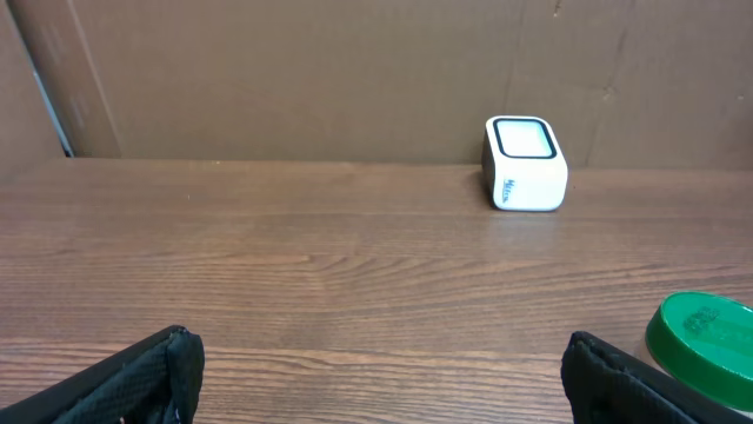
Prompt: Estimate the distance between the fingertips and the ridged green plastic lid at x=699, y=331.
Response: 22.0 cm.

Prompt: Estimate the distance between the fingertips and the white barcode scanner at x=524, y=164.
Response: 42.9 cm.

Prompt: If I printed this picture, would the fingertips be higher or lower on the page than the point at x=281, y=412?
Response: Higher.

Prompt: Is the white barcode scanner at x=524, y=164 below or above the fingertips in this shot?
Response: Above.

